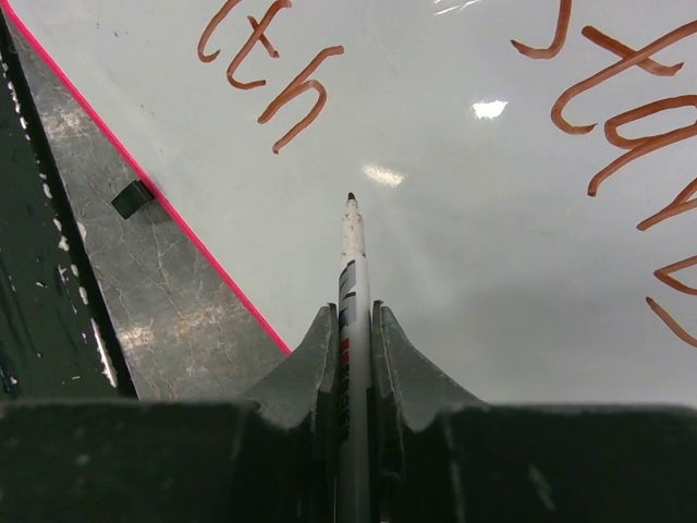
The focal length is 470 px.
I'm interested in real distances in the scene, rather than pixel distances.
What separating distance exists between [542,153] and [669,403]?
11.8 cm

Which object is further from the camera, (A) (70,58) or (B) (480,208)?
(A) (70,58)

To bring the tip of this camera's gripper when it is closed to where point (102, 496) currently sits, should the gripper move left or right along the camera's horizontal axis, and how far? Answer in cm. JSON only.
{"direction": "left", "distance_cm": 1.9}

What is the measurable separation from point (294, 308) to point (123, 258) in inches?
4.70

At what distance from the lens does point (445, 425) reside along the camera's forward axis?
0.032m

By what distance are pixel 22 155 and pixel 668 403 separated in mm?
362

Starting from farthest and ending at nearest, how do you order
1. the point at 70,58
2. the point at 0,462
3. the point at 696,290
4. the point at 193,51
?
the point at 70,58, the point at 193,51, the point at 696,290, the point at 0,462

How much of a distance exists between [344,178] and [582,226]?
0.321 ft

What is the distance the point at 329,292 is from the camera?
0.800ft

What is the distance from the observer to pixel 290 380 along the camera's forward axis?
0.086m

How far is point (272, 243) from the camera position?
0.246m

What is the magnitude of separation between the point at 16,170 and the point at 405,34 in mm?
252

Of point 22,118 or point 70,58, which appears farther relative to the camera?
point 22,118

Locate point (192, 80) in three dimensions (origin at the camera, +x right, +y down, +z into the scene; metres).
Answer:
(-0.072, -0.084, 0.220)

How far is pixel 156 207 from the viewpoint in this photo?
0.962ft

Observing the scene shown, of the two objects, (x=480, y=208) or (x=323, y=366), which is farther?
(x=480, y=208)

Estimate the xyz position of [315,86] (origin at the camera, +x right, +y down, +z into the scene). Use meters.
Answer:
(-0.013, -0.071, 0.192)

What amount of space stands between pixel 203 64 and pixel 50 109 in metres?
0.133

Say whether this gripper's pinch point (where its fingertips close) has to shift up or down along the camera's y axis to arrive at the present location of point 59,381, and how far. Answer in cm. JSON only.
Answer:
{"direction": "down", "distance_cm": 5.9}

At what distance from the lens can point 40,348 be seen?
0.982 feet

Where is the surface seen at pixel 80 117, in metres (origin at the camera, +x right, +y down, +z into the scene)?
(-0.160, -0.086, 0.286)

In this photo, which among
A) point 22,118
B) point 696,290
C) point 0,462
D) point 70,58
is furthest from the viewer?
point 22,118

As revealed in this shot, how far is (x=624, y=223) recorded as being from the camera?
16.3 cm

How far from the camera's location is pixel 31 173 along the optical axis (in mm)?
288

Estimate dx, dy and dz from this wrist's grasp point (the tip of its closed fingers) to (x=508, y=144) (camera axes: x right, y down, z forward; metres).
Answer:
(0.054, -0.060, 0.018)

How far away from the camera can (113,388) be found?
1.007 ft

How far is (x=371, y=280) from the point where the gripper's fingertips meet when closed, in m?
0.080
